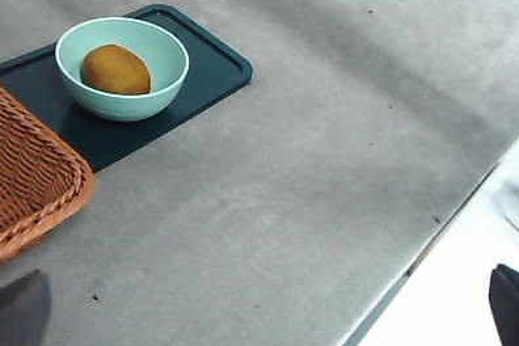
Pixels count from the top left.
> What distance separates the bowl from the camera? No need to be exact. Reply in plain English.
I'd say 0.54 metres.
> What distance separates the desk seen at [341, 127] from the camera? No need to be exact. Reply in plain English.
I'd say 0.64 metres.
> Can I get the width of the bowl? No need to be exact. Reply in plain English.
Looks like 0.12 metres.
